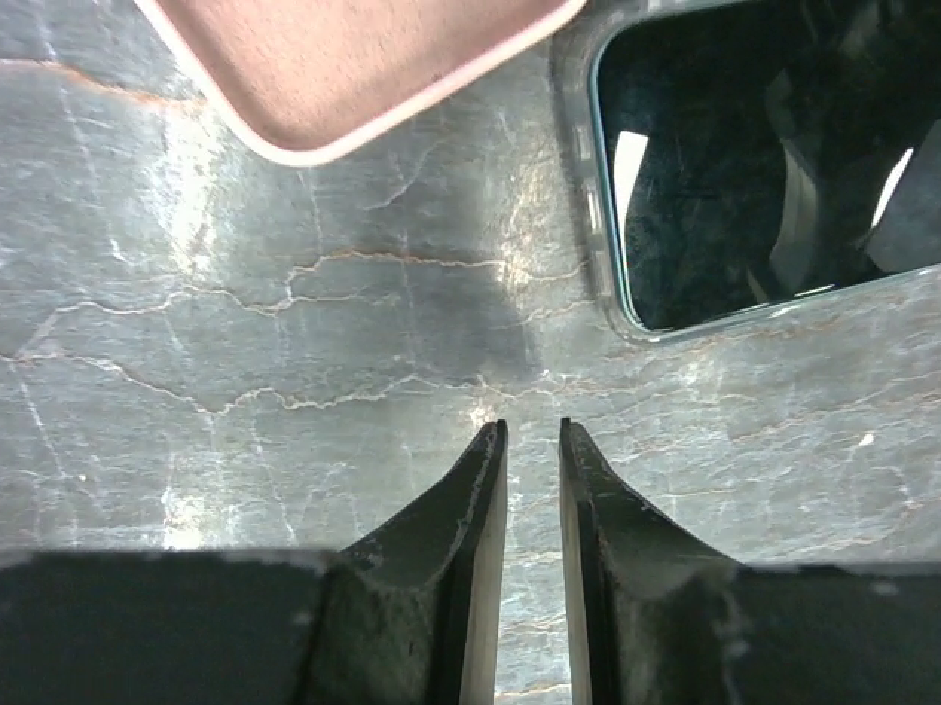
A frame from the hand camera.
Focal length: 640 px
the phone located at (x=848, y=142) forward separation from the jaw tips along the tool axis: 57 millimetres
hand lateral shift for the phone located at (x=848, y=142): 76 millimetres to the right
